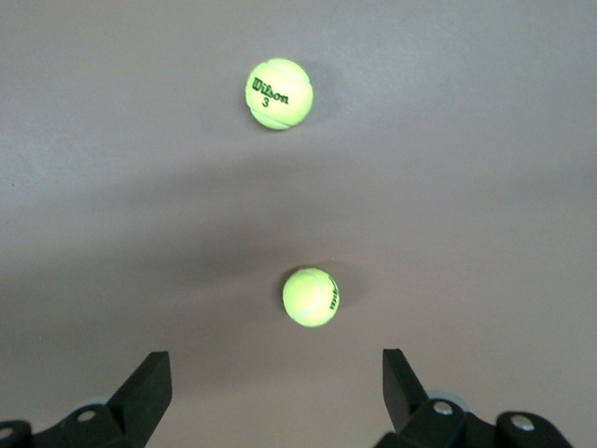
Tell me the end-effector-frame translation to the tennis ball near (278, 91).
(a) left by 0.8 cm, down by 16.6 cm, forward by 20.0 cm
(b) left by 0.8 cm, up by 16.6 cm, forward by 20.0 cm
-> b
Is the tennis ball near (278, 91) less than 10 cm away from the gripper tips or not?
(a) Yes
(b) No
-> b
